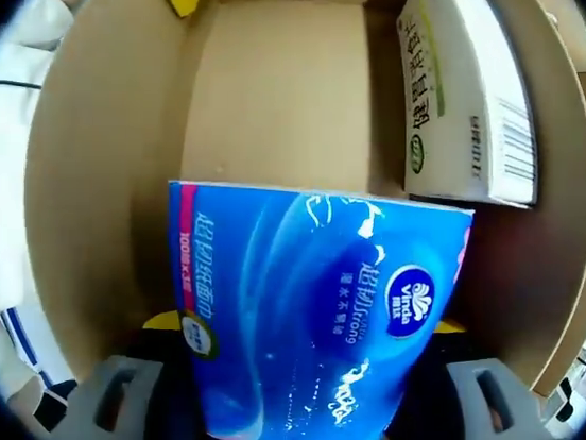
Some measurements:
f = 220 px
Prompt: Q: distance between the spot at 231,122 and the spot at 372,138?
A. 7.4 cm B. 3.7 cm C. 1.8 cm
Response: A

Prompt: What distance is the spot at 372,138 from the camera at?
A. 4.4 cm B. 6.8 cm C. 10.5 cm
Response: C

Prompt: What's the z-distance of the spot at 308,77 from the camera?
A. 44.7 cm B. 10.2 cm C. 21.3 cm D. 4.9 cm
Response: B

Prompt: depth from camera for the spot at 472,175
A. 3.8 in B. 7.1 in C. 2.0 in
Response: C

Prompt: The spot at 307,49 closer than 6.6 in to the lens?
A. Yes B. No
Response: A

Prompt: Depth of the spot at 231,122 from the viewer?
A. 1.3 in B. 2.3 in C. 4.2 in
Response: C

